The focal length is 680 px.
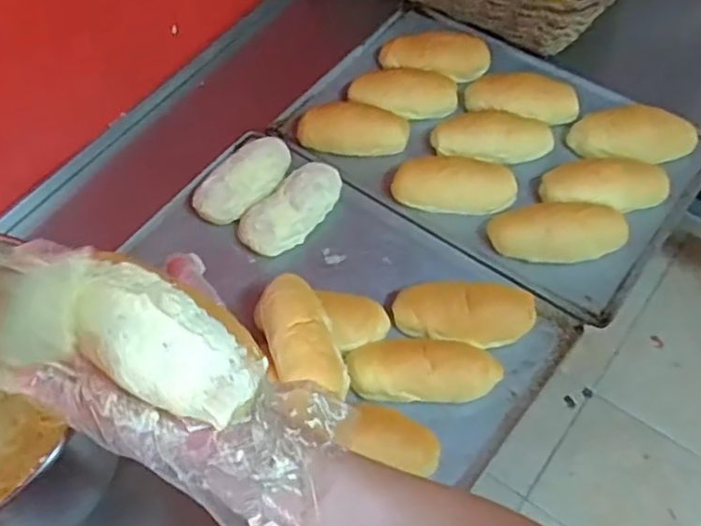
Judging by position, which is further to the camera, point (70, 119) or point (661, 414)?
point (661, 414)

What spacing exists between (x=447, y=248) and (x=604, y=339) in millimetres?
981

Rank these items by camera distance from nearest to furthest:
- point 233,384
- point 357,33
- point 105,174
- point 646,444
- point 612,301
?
point 233,384, point 612,301, point 105,174, point 357,33, point 646,444

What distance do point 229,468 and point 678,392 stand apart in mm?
1461

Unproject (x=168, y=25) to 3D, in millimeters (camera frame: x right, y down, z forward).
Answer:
(-236, -304, 859)

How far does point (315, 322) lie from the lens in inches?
25.65

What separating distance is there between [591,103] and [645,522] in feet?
3.081

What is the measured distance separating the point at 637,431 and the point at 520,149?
94.5 cm

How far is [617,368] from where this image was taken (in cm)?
161.6

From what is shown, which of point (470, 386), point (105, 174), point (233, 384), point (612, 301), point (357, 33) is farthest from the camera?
point (357, 33)

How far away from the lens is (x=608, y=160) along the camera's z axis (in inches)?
32.49

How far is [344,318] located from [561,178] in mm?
307

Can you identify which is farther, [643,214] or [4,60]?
[643,214]

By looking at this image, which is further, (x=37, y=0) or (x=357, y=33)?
(x=357, y=33)

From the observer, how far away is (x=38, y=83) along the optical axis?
737 millimetres

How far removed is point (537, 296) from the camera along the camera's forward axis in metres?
0.761

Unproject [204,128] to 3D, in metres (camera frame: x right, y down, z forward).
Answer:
(-0.220, -0.200, 1.002)

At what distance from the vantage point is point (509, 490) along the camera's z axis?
1450 mm

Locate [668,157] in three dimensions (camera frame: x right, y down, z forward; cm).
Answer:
(36.4, -12.1, 87.6)

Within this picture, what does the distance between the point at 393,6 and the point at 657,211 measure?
47.9 centimetres

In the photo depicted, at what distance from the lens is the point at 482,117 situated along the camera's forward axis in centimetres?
83.9

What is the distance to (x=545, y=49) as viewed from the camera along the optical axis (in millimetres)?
967

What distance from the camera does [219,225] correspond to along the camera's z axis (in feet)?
2.577
